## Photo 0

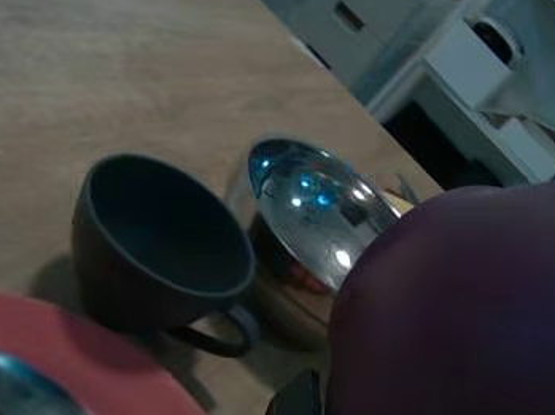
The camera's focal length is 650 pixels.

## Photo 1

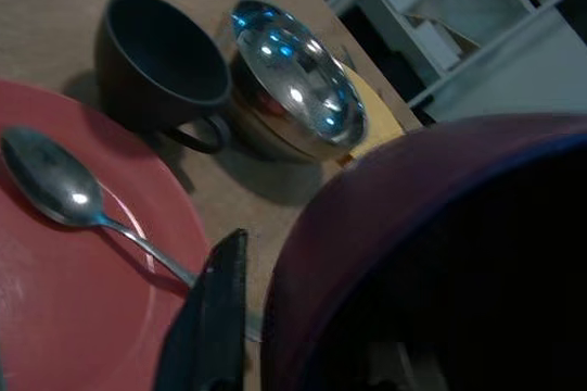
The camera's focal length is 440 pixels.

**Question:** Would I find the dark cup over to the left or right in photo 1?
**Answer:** Left

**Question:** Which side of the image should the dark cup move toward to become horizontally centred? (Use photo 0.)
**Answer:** Right

